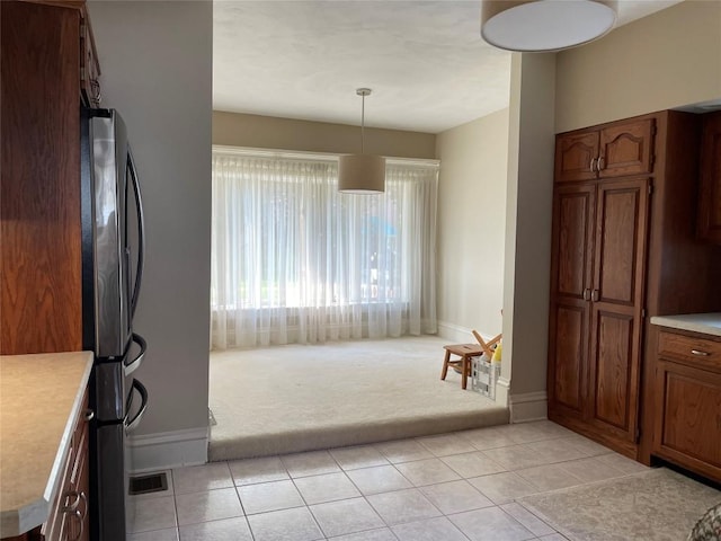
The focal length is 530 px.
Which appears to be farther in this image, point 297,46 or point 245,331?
point 245,331

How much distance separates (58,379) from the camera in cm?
157

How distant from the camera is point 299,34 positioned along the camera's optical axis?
3369mm

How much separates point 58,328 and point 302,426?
1776mm

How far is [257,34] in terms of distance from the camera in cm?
337

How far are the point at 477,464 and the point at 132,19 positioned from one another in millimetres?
3074

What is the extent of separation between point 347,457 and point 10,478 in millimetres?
2360

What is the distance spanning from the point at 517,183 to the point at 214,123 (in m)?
3.36

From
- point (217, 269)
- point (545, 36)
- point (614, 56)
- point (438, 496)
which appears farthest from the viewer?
point (217, 269)

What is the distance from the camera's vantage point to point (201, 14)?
2855 mm

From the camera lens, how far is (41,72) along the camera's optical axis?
1.78 m

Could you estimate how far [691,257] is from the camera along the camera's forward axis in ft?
10.1

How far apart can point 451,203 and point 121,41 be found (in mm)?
4261

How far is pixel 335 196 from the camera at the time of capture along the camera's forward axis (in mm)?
6086

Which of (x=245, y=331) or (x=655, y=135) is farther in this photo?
(x=245, y=331)

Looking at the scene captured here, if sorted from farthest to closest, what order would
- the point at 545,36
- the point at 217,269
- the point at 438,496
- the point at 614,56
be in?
1. the point at 217,269
2. the point at 614,56
3. the point at 438,496
4. the point at 545,36

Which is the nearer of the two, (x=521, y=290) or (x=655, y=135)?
(x=655, y=135)

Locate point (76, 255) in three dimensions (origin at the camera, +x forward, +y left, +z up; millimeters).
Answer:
(1841, 985, 53)

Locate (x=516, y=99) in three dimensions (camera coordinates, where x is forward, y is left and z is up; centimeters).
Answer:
(363, -107, 117)

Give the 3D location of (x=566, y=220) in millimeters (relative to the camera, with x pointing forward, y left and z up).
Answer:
(3623, -1402, 342)

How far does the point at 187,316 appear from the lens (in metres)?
2.95

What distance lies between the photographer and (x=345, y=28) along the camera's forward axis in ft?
10.8

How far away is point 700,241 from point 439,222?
366 cm
